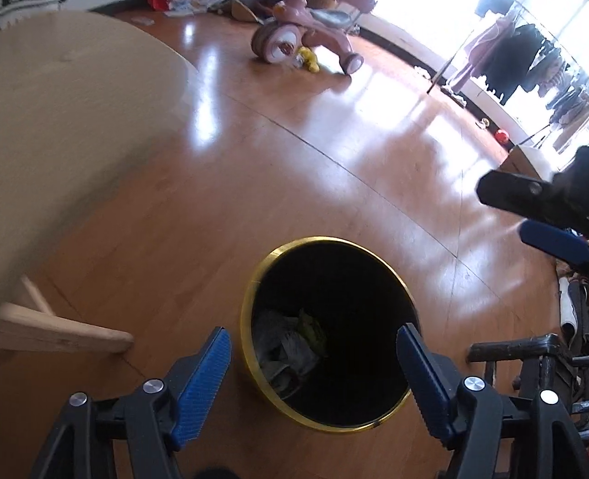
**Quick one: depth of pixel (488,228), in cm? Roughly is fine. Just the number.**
113

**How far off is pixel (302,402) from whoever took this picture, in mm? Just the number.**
431

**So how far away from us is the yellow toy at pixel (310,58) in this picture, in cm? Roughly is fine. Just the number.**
124

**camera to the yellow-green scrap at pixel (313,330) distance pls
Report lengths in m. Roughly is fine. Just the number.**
0.50

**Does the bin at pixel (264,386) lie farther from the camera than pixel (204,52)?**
No.

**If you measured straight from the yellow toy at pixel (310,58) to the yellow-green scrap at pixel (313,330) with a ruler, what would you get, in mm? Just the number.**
1322

